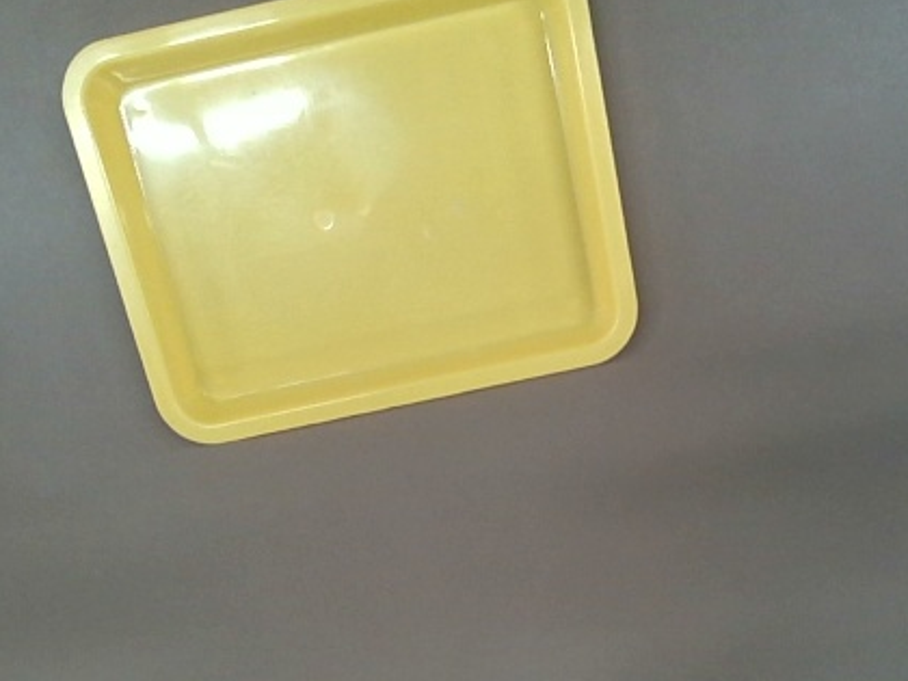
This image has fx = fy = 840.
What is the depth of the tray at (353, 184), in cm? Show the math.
True size ≈ 33.4 cm
Edge pixels: (108, 254), (609, 143)
Size in pixels = √((609 - 108)² + (254 - 143)²) = 513 px
Depth = focal length · true size / size in pixels = 840 · 33.4 / 513 = 54.7 cm
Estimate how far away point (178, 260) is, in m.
0.57
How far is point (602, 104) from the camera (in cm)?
53.4
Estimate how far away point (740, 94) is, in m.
0.56
